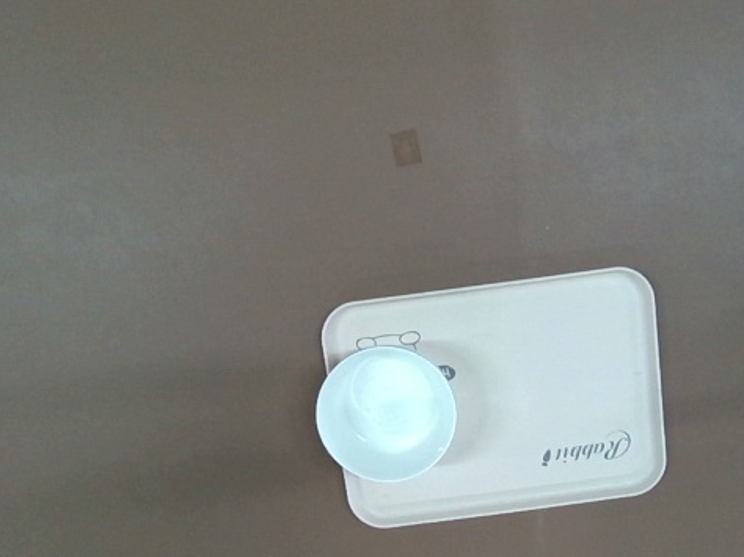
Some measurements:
Query: Need depth of the white bowl from the camera.
a: 12.8 cm
b: 55.8 cm
c: 116.6 cm
d: 26.7 cm
Result: b: 55.8 cm
Query: How wide should I open the fingers to get around the white bowl?
a: 18.5 cm
b: 28.7 cm
c: 11.9 cm
Result: c: 11.9 cm
